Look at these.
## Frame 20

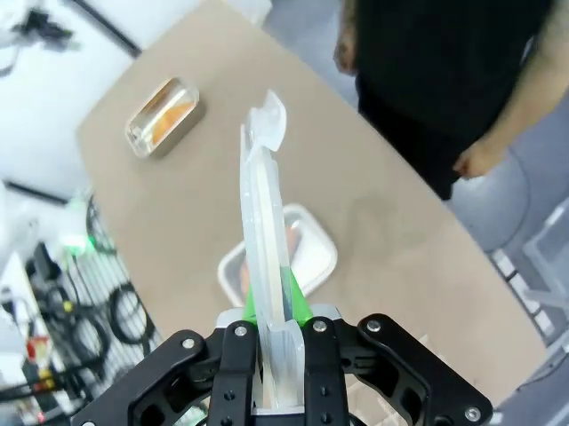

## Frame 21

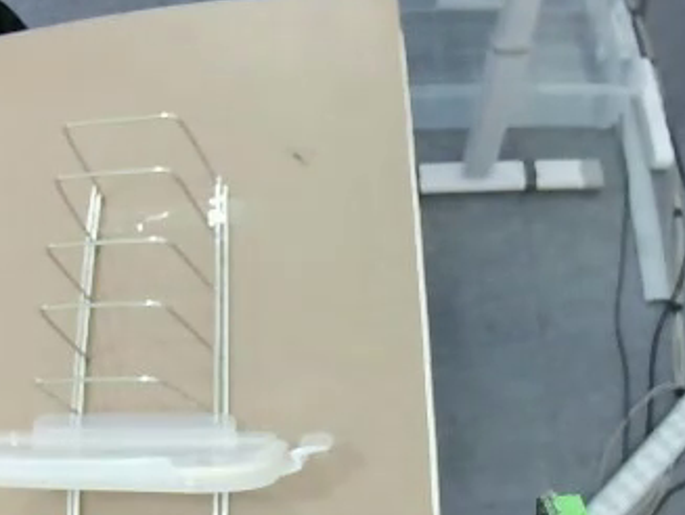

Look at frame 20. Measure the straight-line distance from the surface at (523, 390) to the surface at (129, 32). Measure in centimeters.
approximately 242.2 cm
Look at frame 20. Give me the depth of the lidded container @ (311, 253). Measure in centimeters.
approximately 57.3 cm
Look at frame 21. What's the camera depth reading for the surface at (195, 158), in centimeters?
approximately 52.9 cm
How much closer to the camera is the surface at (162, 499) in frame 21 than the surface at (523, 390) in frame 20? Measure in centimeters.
67.4 cm
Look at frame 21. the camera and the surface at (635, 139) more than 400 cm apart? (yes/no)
no
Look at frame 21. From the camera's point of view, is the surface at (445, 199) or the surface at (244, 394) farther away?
the surface at (445, 199)
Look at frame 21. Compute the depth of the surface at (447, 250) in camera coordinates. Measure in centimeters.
approximately 153.7 cm
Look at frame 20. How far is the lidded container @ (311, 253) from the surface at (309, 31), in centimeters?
approximately 171.2 cm
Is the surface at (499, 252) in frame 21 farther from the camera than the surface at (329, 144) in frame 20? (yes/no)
yes
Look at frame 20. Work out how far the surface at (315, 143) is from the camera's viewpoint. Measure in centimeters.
approximately 62.2 cm
